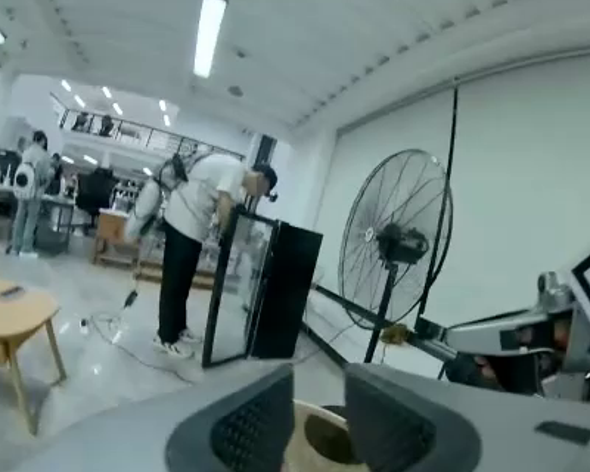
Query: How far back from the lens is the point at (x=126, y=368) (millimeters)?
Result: Around 1081 millimeters.
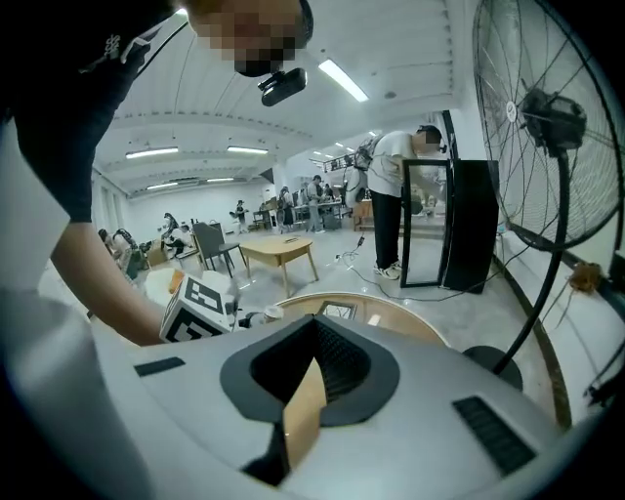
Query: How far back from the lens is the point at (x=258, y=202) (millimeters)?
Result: Around 5685 millimeters.
